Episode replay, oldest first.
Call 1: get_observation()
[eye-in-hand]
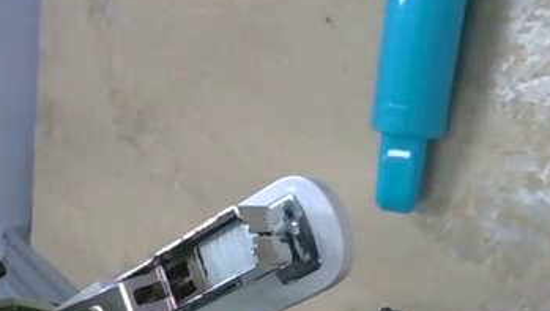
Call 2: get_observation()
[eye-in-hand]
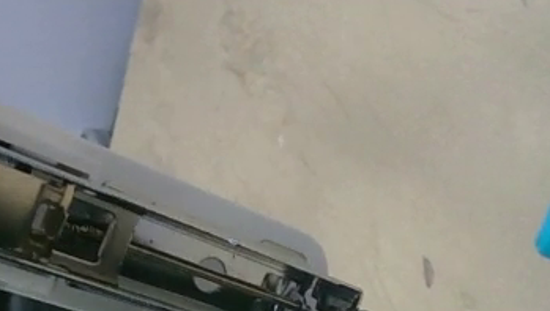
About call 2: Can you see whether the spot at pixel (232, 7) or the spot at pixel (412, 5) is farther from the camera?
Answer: spot at pixel (232, 7)
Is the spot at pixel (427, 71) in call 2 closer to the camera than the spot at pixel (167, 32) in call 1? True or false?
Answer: true
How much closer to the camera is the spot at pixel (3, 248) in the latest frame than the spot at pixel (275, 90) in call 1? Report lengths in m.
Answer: 0.306
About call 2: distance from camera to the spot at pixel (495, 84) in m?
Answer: 0.301
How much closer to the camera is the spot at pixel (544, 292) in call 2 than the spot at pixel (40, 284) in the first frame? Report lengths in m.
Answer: 0.426
